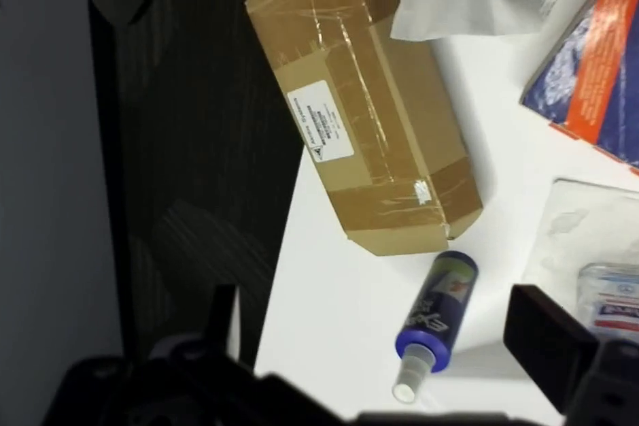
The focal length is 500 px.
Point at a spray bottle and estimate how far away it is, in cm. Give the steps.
Location: (440, 309)
Edge pixels: (406, 319), (457, 335)
Span in the image = √((457 - 406)² + (335 - 319)²) = 53 px
Actual span ≈ 4.8 cm
Distance = focal length · actual span / span in the image = 500 · 4.8 / 53 = 45.3 cm
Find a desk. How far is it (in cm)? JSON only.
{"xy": [314, 326], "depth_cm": 73.6}
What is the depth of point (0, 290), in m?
1.615
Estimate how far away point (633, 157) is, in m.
0.389
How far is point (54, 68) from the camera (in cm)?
148.0
